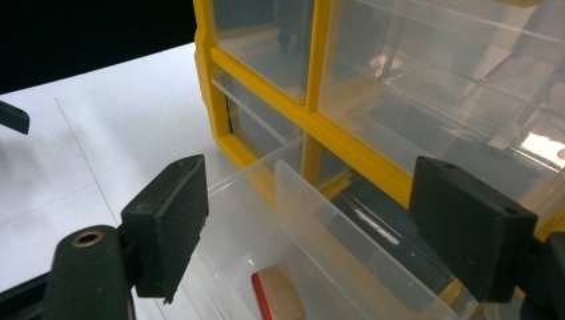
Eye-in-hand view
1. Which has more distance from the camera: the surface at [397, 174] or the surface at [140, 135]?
surface at [140, 135]
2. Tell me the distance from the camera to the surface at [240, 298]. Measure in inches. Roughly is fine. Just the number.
8
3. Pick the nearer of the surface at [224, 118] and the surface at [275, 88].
surface at [275, 88]
